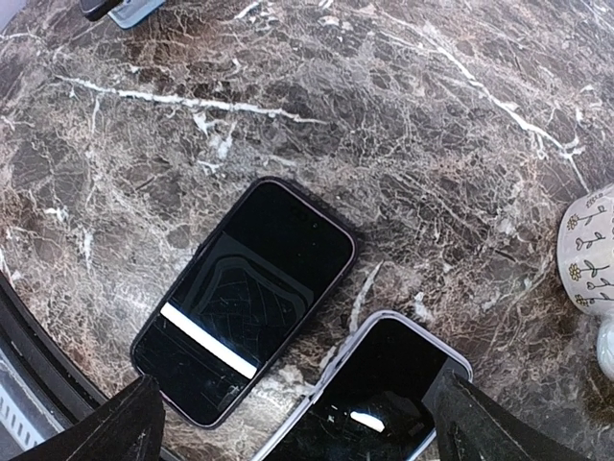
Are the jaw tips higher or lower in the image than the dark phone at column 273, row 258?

Lower.

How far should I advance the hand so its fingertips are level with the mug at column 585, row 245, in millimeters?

63 millimeters.

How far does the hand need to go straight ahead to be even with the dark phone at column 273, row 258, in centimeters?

9.6 centimeters.

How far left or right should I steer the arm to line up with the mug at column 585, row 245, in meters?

Right 0.168 meters.

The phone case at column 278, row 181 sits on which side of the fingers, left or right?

Left.

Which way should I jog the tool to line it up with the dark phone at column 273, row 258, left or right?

Left.

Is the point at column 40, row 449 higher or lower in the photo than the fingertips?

Lower.

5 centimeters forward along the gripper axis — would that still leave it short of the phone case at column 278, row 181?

Yes.

